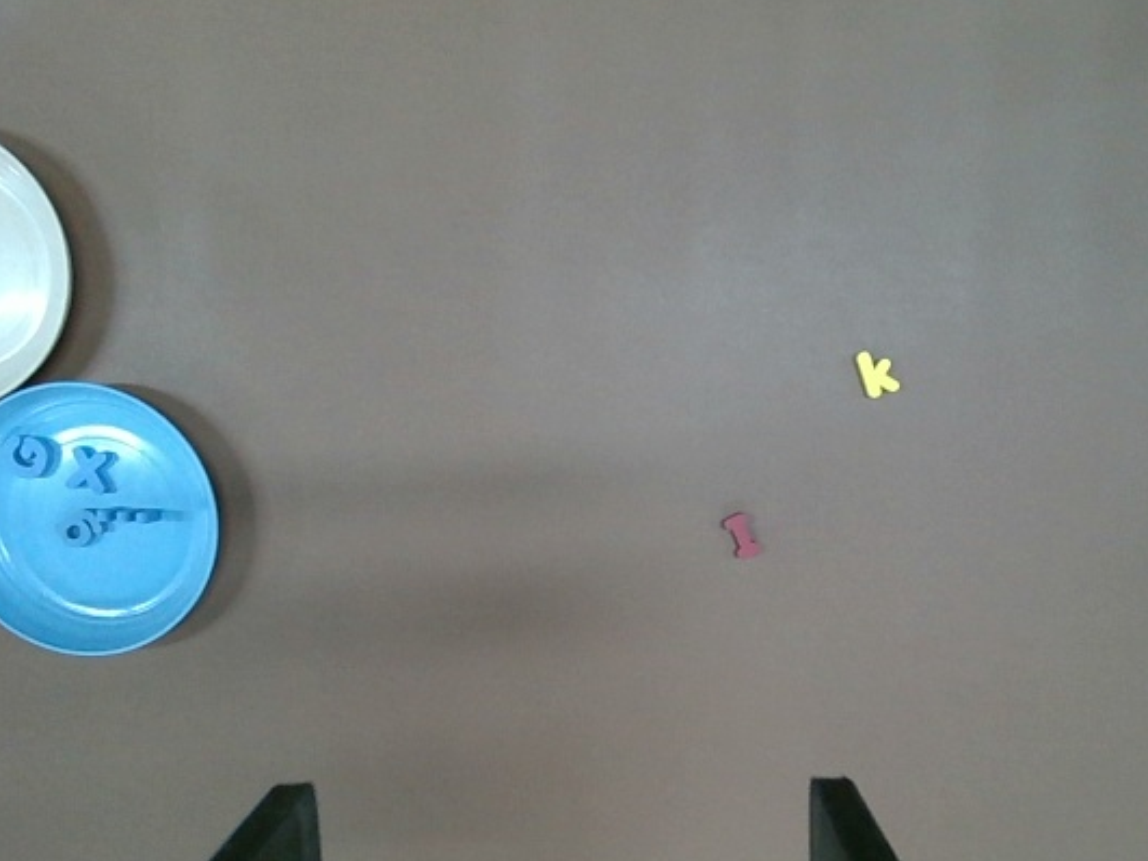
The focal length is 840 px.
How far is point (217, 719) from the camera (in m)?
0.638
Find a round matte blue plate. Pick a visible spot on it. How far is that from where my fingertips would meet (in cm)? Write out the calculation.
Where the fingertips would meet: pixel (565, 792), depth ≈ 16.4 cm
Round matte blue plate: pixel (81, 507), depth ≈ 61.1 cm
Forward = object depth - fingertip depth = 61.1 - 16.4 = 44.7 cm
Right of the fingertips ≈ -38.7 cm
Down from the fingertips ≈ -4.6 cm
Distance = sqrt(forward^2 + right^2 + down^2) = sqrt(44.7^2 + (-38.7)^2 + (-4.6)^2) = 59.3 cm
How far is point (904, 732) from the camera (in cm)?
62.8
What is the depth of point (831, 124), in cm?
57.2
